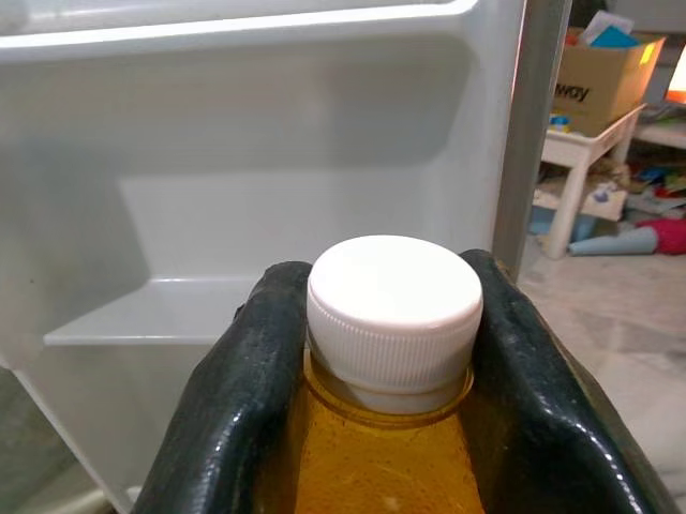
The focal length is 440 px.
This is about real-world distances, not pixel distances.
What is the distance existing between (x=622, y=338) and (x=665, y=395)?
17.1 centimetres

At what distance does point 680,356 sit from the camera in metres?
1.029

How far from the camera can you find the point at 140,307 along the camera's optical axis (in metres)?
0.344

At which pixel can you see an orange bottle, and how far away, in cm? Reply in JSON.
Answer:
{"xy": [391, 450], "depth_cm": 6.9}

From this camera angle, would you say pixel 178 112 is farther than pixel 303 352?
Yes

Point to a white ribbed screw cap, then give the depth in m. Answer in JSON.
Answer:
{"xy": [393, 304], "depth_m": 0.064}

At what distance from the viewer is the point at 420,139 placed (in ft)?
0.868

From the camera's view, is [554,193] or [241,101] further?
[554,193]

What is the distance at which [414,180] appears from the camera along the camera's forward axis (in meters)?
0.284

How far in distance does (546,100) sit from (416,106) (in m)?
0.081

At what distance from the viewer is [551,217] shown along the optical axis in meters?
1.392

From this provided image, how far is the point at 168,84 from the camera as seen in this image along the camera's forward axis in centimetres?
26.1

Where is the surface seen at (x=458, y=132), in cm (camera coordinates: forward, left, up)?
(24.1, -6.5, 6.7)

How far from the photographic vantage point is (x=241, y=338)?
65 millimetres

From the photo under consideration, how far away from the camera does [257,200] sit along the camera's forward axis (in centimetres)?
31.0

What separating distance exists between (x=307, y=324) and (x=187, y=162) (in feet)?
0.847

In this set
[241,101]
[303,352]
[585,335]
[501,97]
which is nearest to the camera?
[303,352]

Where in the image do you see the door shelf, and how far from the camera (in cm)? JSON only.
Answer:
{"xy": [162, 316], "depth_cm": 33.4}

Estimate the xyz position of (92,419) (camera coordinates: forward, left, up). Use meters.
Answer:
(0.395, 0.226, -0.153)

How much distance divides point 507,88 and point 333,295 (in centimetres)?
16.2
